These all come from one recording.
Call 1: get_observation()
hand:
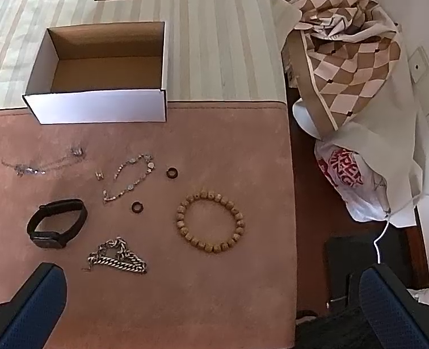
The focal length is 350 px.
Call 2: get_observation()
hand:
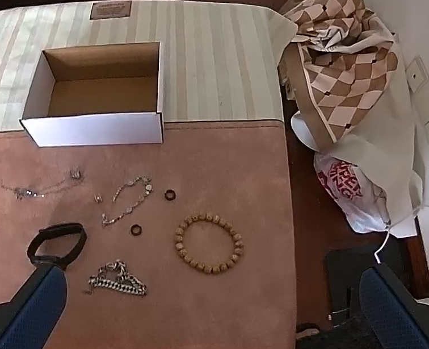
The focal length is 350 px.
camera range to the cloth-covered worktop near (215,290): 39 centimetres.
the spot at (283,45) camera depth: 67 centimetres.
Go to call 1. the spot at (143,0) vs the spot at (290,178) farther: The spot at (143,0).
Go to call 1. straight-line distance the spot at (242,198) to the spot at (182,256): 10 centimetres.
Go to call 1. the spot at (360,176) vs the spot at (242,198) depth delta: 33 centimetres.
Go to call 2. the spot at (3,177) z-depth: 42 centimetres.
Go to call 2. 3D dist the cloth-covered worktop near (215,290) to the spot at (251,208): 11 centimetres.
